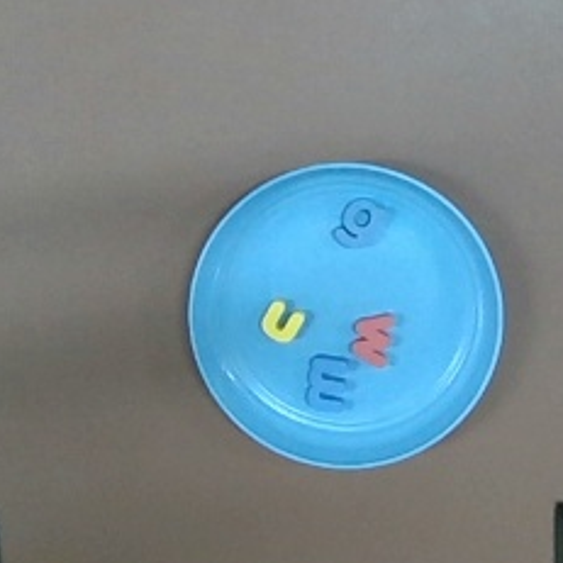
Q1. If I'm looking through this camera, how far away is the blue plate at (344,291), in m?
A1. 0.611 m.

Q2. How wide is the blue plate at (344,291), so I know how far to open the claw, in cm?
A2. 19.8 cm.

